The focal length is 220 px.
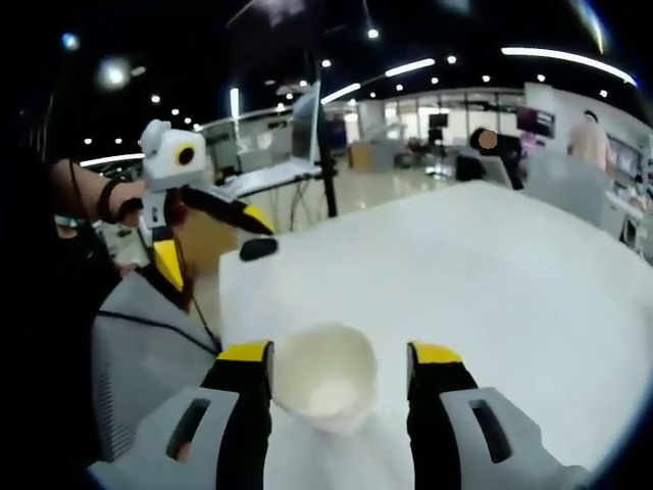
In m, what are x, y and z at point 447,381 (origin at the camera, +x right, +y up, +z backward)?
(0.043, -0.051, -0.064)

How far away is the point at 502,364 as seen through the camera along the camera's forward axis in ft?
0.57

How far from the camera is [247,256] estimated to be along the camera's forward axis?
471 mm

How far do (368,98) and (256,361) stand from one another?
6245mm

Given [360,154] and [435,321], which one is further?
[360,154]

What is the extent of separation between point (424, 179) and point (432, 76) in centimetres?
286.8

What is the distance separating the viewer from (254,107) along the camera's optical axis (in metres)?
4.56

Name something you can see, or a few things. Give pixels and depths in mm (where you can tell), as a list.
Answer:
- screen [311,123]: 489 mm
- cup [324,380]

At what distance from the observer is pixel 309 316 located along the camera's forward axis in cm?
30.3

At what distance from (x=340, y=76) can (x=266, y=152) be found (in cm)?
270.6

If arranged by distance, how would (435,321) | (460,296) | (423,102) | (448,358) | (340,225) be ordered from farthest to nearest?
(423,102)
(340,225)
(460,296)
(435,321)
(448,358)

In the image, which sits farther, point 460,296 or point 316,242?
point 316,242

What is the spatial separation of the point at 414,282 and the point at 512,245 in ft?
0.97

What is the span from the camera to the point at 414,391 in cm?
7.1

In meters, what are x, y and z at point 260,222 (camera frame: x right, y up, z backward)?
(-0.094, 0.032, -0.254)

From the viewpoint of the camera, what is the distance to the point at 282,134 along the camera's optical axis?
16.185 ft

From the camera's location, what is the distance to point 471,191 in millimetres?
771

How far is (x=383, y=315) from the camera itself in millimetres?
289
